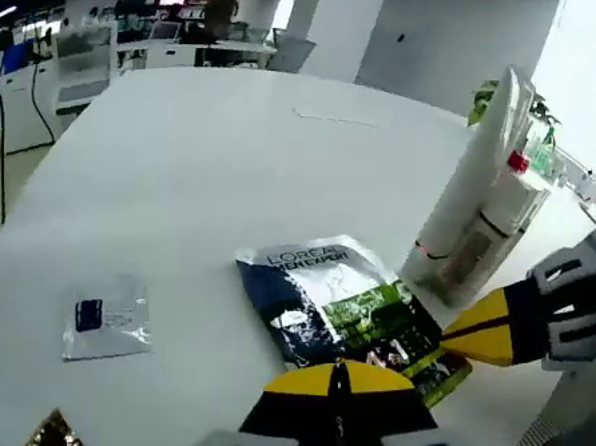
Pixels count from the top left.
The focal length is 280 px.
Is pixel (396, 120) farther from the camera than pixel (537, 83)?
No.

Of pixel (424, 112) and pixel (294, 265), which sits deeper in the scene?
Pixel (424, 112).

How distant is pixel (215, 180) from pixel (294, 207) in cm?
9.1 centimetres.

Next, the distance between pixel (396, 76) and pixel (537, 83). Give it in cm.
176.2 centimetres.

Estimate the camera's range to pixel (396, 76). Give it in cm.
301.2 centimetres.

